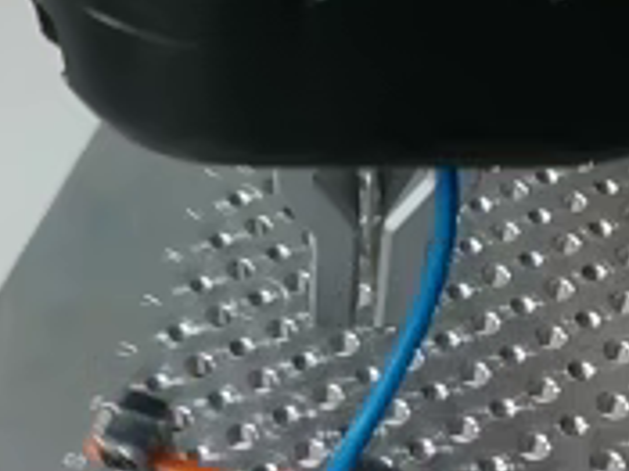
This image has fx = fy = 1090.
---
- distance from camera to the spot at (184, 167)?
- approximately 381 mm
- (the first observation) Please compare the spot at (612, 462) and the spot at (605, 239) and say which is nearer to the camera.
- the spot at (612, 462)
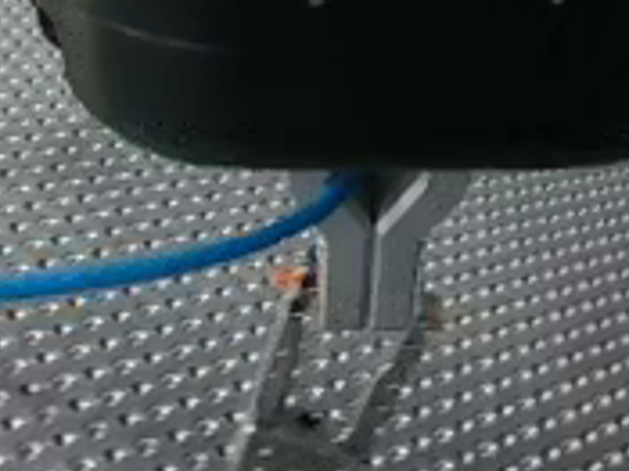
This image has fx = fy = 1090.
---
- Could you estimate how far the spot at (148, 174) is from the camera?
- approximately 577 mm
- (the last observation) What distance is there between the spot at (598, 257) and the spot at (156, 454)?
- approximately 335 mm
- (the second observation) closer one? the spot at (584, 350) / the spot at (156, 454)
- the spot at (156, 454)
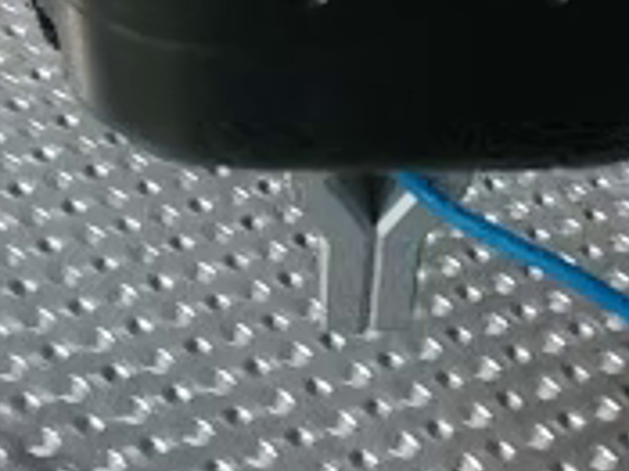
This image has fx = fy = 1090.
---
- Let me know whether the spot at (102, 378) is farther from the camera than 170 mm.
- yes
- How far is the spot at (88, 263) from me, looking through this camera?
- approximately 364 mm
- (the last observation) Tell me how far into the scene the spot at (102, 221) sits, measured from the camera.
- approximately 378 mm
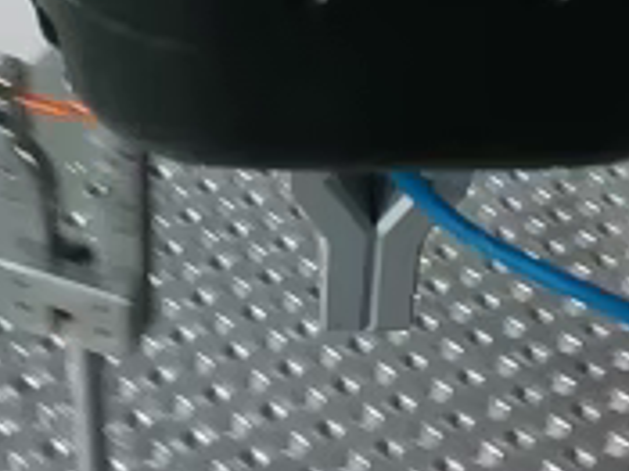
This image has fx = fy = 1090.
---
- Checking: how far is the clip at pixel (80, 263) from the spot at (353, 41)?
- approximately 160 mm
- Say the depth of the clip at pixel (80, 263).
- approximately 234 mm
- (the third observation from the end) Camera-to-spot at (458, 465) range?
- approximately 464 mm
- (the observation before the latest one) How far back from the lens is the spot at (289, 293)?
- approximately 371 mm
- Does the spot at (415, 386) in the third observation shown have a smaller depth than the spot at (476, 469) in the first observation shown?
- no
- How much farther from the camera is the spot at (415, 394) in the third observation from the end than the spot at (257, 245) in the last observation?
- 72 mm
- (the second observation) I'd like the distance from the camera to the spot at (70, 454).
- approximately 403 mm
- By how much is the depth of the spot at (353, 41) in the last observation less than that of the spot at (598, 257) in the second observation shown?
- 567 mm
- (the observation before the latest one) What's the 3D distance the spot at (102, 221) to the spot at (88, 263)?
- approximately 20 mm
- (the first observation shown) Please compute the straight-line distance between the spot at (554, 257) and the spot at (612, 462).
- approximately 75 mm
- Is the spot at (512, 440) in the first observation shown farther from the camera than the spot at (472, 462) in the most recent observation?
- no
